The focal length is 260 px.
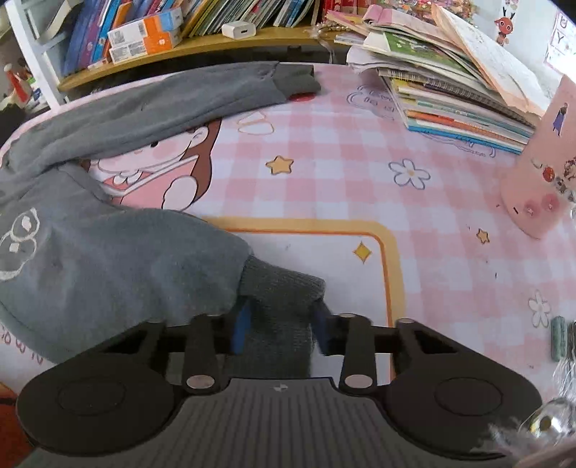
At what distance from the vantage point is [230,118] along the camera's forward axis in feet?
0.96

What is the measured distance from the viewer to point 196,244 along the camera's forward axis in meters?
0.16

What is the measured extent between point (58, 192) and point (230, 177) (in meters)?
0.19

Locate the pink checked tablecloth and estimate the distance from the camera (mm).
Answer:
(360, 162), 245 mm

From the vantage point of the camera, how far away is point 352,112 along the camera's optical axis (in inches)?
11.43

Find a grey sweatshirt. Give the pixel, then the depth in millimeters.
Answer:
(107, 266), 161 millimeters

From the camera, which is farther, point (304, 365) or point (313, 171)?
point (313, 171)

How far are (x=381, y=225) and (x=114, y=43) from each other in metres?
0.57

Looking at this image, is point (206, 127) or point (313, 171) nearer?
point (313, 171)

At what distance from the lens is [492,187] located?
22.6cm

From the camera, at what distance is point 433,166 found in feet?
0.79

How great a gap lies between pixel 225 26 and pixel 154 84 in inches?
6.79

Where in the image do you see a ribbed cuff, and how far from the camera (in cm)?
(295, 81), 30.5 cm

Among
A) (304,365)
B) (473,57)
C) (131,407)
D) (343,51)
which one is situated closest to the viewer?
(131,407)

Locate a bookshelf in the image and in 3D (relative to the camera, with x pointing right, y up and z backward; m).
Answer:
[204, 45], at (-0.131, 0.342, -0.371)

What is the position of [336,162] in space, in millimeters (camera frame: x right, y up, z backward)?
(55, 73, -245)

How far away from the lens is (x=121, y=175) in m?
0.26

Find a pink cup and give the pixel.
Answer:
(540, 172)

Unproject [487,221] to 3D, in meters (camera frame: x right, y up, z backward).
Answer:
(0.203, 0.017, -0.203)

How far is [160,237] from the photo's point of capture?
169mm

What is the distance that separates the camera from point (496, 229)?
198mm

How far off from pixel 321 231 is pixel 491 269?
0.16m
